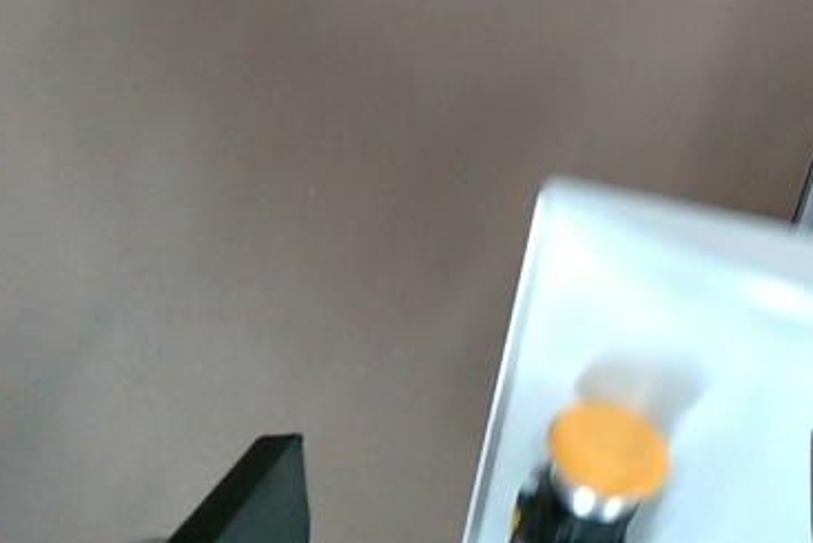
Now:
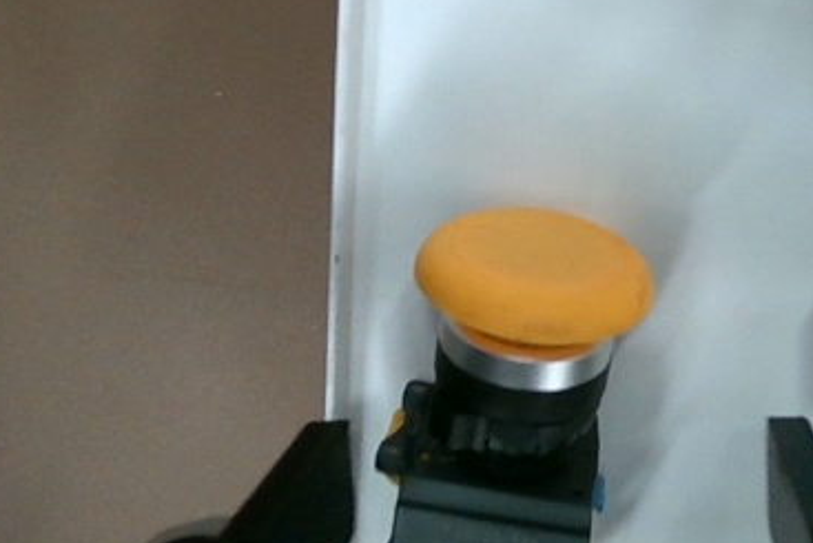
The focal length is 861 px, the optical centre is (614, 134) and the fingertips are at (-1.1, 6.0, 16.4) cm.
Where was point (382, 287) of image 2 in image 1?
[517, 438]
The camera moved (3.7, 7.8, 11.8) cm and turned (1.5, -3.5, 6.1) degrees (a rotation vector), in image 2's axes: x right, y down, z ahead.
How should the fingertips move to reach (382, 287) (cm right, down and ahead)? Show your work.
Match in image 1: (517, 438)
Lens distortion: small
Without the rotation = (517, 438) rotated by (-1.5, 3.5, -6.1) degrees = (603, 468)
Shift in x = 603 - 382 = 221 px
Pixels from centre = 603 - 614 = -11 px
Depth = (focal length * move right - pixels from centre * move ahead) / shift = (861 * 3.7 - (-11) * 11.8) / 221 = (3185.7 - (-129.8)) / 221 = 3315.5 / 221 = 15.0 cm
Right of the camera = (x - centre x) * depth / focal length = (382 - 614) * 15.0 / 861 = -4.0 cm
Down from the camera = (y - centre y) * depth / focal length = (287 - 134) * 15.0 / 861 = 2.7 cm
Offset = (right, down, depth) - fingertips = (-4.0, 2.7, 15.0) - (-1.1, 6.0, 16.4) = (-2.9, -3.3, -1.4) cm
Between the fingers? no
